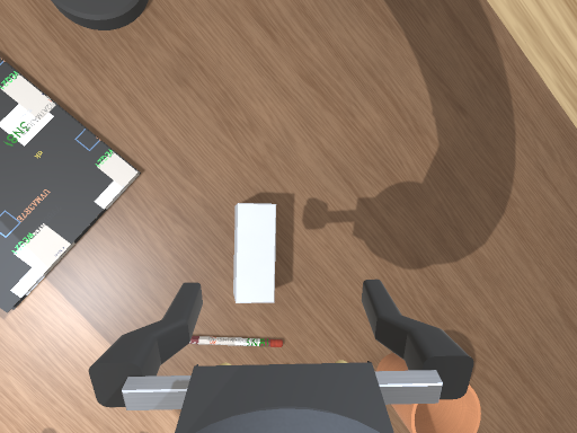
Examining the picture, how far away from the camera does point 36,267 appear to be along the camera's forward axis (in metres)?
0.302

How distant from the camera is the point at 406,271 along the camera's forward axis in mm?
382

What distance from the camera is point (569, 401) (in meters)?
0.420

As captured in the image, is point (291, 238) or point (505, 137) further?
point (505, 137)

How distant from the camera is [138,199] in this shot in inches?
12.97

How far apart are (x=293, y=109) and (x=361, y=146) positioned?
8.1 cm

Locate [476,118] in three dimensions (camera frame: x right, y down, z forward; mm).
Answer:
(214, -111, 403)

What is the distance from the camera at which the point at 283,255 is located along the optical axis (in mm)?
356

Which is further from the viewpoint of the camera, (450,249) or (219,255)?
(450,249)

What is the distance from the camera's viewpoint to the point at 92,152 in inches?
12.32

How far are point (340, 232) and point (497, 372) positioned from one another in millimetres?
246

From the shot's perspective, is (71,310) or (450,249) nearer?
(71,310)

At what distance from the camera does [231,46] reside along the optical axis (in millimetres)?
350

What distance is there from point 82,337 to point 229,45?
30.7cm

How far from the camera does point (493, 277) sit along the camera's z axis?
0.403 m

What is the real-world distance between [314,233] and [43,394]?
28.4cm

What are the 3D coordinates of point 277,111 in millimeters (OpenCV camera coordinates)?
(-11, -107, 357)

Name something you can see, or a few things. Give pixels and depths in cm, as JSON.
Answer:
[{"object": "pencil", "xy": [236, 342], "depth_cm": 33.8}, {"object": "block", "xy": [255, 253], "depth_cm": 30.0}, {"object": "cup", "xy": [440, 414], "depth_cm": 33.0}]
